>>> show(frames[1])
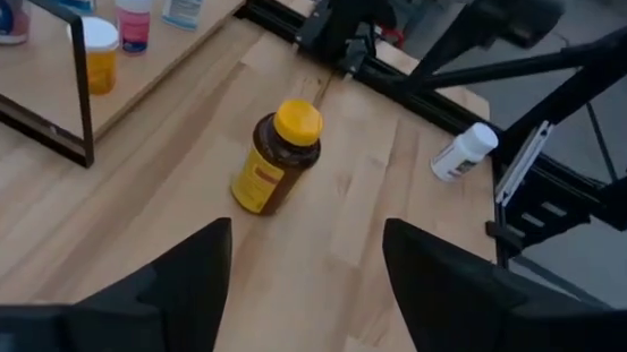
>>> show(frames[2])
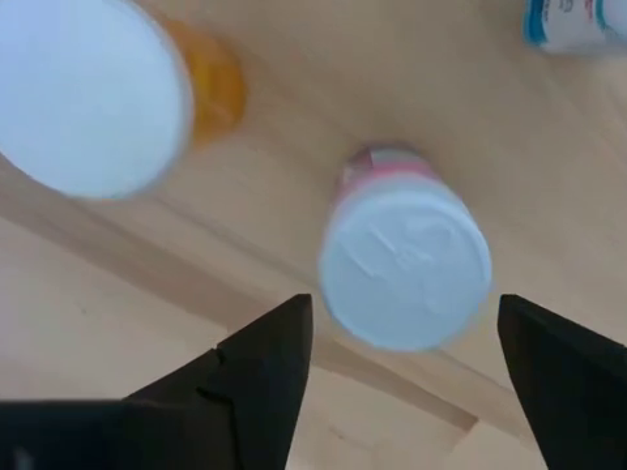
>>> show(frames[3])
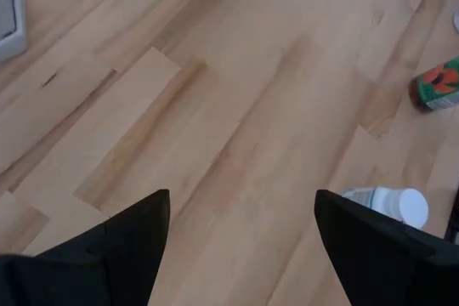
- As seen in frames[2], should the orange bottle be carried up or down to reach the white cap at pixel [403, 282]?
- Down
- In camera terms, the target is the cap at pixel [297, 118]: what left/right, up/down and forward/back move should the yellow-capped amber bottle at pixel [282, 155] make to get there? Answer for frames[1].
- Right 14 millimeters; up 35 millimeters; back 4 millimeters
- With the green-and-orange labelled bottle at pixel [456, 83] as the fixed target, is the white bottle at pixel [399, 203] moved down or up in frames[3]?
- Up
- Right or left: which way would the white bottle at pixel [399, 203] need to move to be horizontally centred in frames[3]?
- Left
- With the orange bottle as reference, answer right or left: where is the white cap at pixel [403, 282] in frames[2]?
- Right
